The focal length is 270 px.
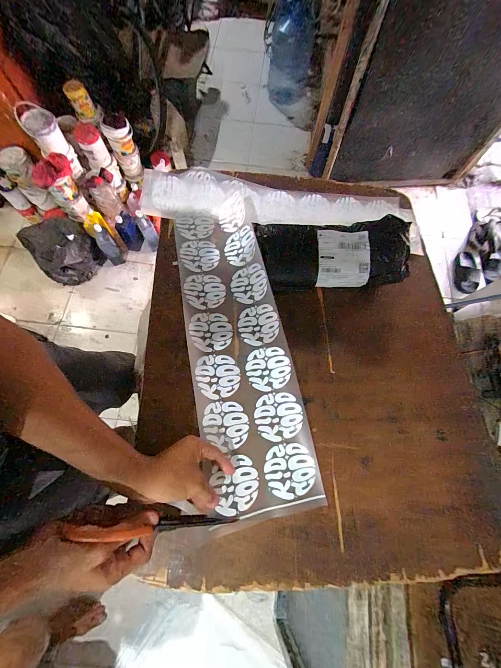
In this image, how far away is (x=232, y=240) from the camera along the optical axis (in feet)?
1.830

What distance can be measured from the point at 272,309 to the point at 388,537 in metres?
0.394

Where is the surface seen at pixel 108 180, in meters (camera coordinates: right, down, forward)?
(-0.752, -0.816, 1.422)

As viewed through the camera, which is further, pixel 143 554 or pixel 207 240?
pixel 207 240

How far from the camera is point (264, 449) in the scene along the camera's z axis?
1.395 ft

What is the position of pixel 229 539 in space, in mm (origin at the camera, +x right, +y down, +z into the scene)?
(-30, 288, 375)

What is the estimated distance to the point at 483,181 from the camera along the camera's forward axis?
5.972 ft

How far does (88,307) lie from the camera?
1.394m

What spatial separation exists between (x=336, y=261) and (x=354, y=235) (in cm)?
6.5

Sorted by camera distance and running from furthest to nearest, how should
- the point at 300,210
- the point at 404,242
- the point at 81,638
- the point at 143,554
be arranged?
the point at 81,638
the point at 300,210
the point at 404,242
the point at 143,554

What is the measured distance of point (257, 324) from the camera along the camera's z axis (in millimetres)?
497

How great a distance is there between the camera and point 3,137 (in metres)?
1.204

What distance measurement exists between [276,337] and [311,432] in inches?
6.69

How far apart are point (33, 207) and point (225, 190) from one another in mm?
1453

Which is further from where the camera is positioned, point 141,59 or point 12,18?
point 141,59

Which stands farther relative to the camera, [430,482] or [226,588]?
[430,482]

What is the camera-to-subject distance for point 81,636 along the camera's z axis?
939 mm

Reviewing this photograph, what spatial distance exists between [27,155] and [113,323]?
0.851 m

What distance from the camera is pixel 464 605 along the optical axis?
0.548 meters

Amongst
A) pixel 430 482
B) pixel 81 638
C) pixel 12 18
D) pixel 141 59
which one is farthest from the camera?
pixel 141 59

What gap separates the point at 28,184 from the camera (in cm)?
128.7

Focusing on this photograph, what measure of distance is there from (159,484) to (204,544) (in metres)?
0.143

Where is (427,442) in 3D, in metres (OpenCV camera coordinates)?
(0.305, 0.187, 0.461)
